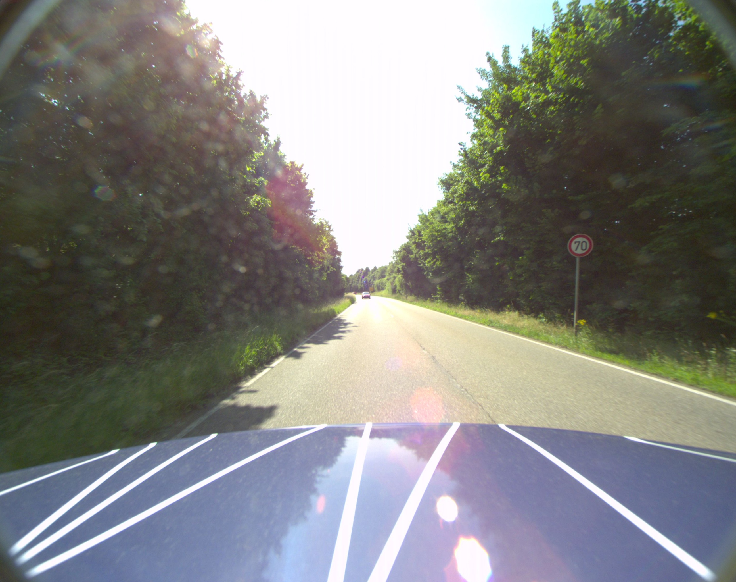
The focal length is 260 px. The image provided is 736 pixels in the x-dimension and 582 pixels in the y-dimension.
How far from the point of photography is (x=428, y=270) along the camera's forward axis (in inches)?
1098

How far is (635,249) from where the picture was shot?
22.0 feet

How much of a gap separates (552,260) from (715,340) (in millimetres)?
4540

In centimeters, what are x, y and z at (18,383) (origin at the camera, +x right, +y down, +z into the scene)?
(-584, 149, 429)

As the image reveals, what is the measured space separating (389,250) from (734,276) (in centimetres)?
7179

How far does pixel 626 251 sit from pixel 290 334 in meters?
10.3

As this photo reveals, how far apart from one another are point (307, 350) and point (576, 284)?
9319 mm

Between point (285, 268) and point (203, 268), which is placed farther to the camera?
point (285, 268)

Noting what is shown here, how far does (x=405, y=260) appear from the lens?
34506 mm

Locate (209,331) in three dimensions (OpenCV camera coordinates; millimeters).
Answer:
(-5956, 1380, 9606)

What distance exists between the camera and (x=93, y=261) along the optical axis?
211 inches

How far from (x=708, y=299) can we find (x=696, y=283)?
92 cm

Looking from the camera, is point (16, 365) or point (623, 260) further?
point (623, 260)

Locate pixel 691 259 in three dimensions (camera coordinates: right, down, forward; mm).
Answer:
(6505, -687, 5218)

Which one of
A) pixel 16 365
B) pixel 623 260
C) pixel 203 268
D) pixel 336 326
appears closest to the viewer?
pixel 16 365

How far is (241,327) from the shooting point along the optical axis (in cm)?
1088

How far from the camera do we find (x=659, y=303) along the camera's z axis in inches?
244

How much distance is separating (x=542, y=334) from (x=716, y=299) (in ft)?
12.2

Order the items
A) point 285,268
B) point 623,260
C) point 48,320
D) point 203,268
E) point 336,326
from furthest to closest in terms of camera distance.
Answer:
point 285,268 → point 336,326 → point 203,268 → point 623,260 → point 48,320

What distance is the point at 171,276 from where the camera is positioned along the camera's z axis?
25.7 feet

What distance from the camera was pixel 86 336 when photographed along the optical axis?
529cm

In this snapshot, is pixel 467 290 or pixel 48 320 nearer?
pixel 48 320

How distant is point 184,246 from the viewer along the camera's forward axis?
27.1ft
